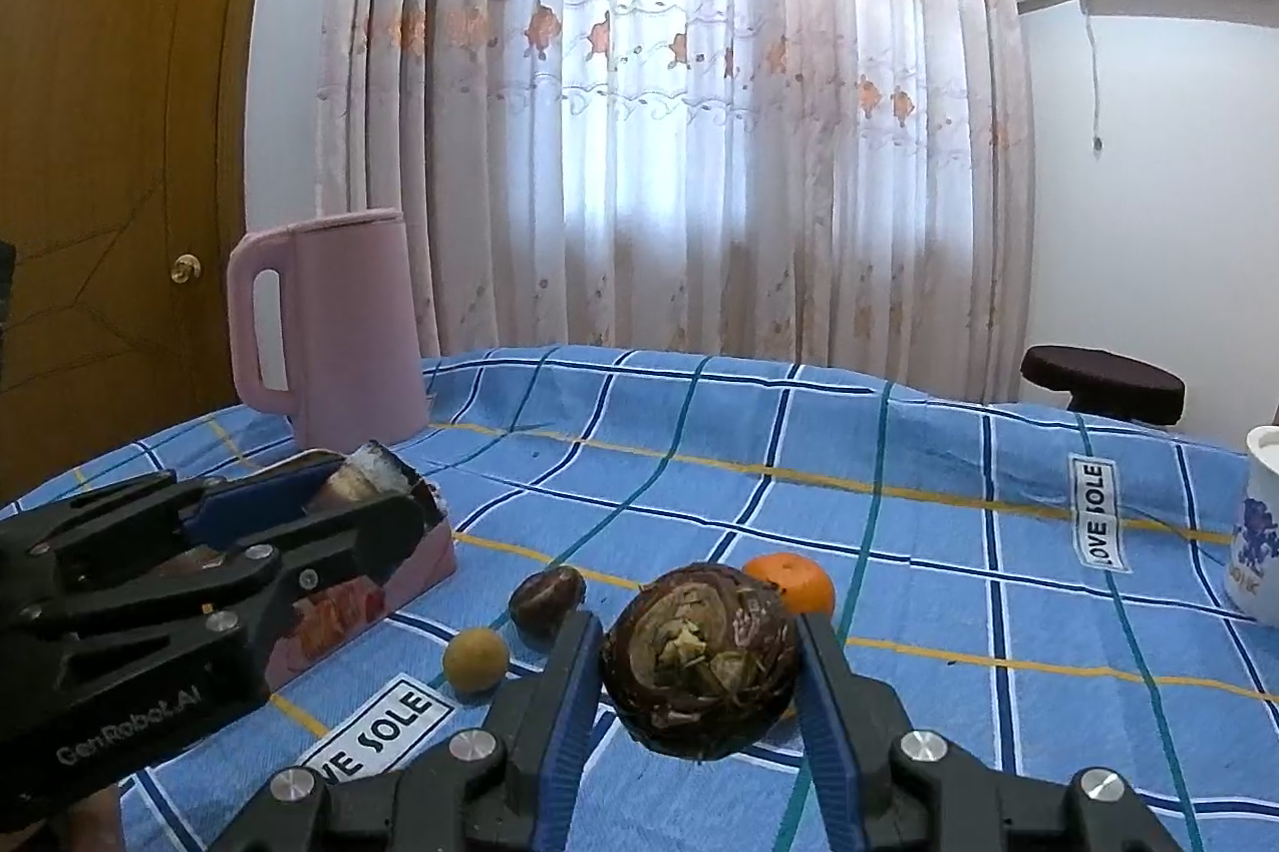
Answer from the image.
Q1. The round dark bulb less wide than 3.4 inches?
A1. Yes

